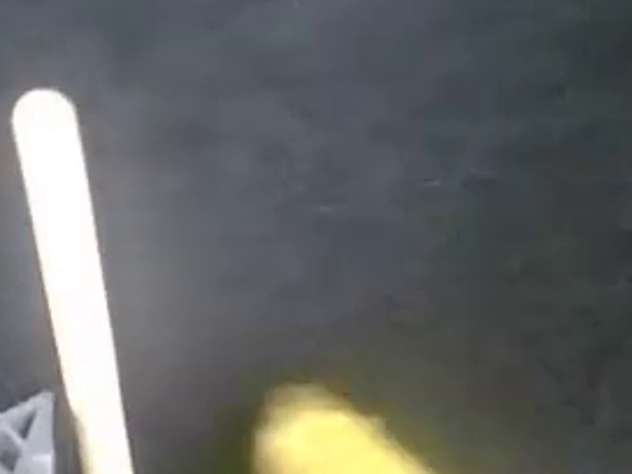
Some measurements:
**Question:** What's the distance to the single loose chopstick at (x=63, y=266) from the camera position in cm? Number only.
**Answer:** 12.0

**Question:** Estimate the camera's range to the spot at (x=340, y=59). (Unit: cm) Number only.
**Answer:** 11.3

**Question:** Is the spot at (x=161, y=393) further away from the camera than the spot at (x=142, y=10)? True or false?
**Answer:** true

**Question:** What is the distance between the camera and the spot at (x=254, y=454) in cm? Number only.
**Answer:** 13.7

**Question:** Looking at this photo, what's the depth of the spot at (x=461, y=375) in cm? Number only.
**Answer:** 13.5

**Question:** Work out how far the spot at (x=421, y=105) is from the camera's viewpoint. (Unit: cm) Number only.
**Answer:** 11.7

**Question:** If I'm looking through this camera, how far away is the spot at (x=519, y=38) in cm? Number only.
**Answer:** 11.5

